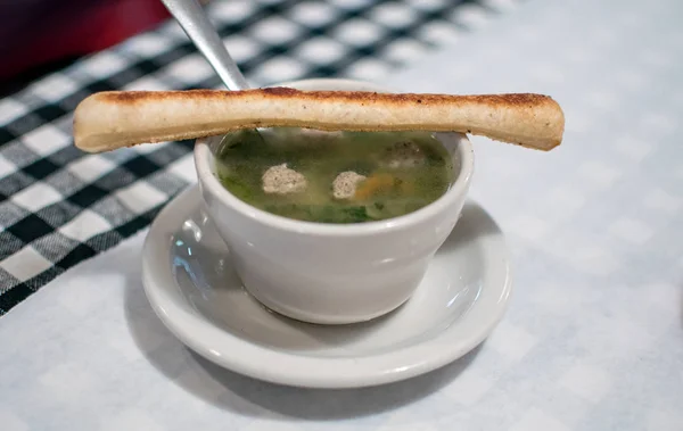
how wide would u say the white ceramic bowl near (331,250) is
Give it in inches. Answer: roughly 3.5 inches
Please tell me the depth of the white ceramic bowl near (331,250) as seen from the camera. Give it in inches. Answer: roughly 15.0 inches
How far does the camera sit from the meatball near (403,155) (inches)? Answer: roughly 17.3 inches
